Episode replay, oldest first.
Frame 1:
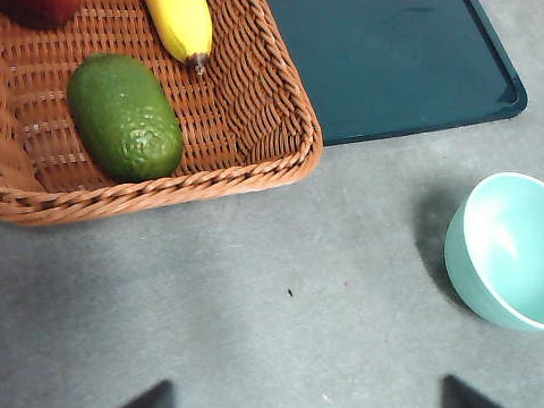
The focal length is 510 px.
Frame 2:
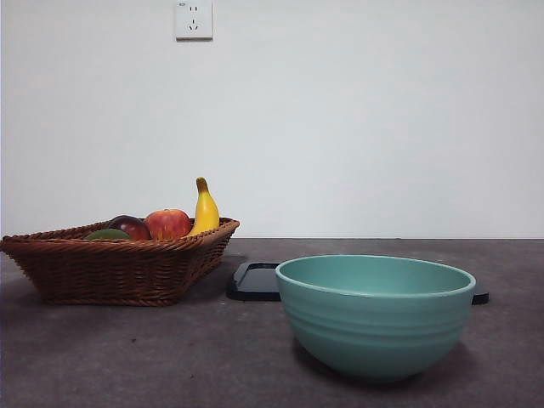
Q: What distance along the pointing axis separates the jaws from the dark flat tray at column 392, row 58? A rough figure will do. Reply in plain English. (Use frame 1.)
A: Looks like 391 mm.
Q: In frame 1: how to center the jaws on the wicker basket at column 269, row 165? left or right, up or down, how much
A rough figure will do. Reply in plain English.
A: You'd go 25 mm left and 22 mm up.
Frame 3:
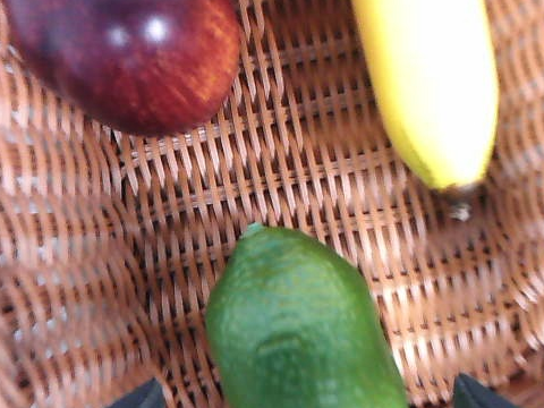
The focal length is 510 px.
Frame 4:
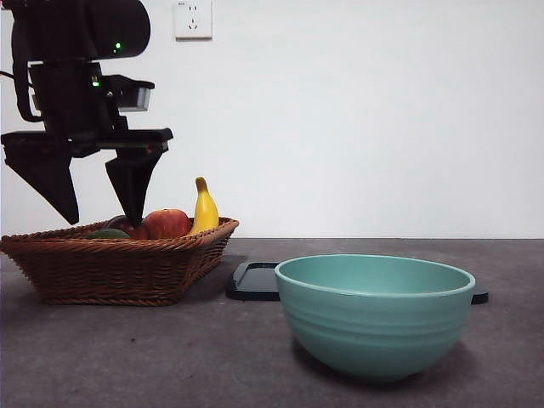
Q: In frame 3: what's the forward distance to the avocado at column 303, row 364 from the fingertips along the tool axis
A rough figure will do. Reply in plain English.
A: 16 mm or so.
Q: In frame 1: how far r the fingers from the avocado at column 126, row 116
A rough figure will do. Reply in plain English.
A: 212 mm, roughly.
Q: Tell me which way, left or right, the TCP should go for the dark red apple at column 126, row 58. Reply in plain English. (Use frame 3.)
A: For the dark red apple at column 126, row 58, it's left.
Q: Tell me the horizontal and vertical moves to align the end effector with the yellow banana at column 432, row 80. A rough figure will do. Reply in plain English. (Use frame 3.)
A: Translate 35 mm right and 69 mm up.
